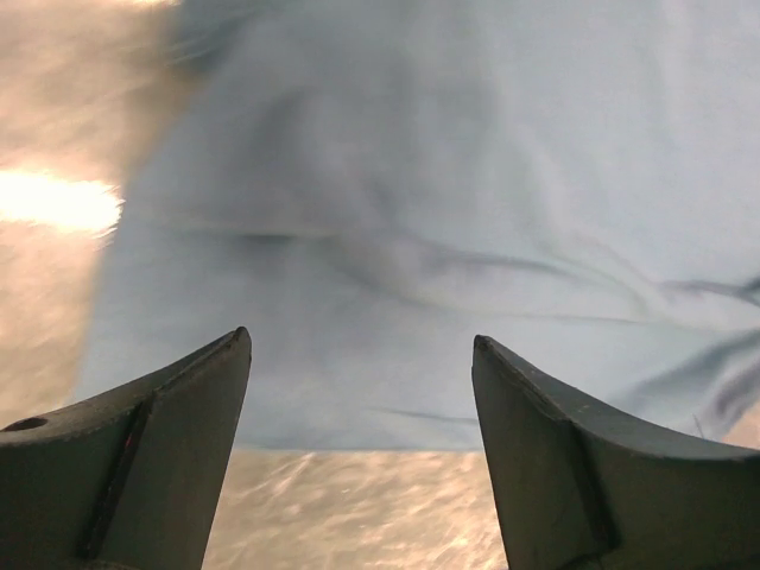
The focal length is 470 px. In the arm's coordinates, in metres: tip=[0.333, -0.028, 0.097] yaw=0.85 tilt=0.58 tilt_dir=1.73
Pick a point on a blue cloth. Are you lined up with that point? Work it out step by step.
Blue cloth: pixel (394, 181)
Where the gripper would land: (296, 251)
Gap right in the picture ~ 0.050 m
Gap up in the picture ~ 0.029 m
Picture right, in the arm's axes = (cos(yaw), sin(yaw)) = (cos(0.85), sin(0.85)) = (0.660, 0.751)
Picture up, in the arm's axes = (-sin(yaw), cos(yaw)) = (-0.751, 0.660)
Move = gap right * picture right + gap up * picture up = 0.050 * (0.660, 0.751) + 0.029 * (-0.751, 0.660) = (0.011, 0.057) m
New position = tip + move = (0.333, -0.028) + (0.011, 0.057) = (0.344, 0.029) m
Length of the move = sqrt(0.011**2 + 0.057**2) = 0.058 m
Lined up (within 0.02 m)? 0.058 >= 0.02, so no
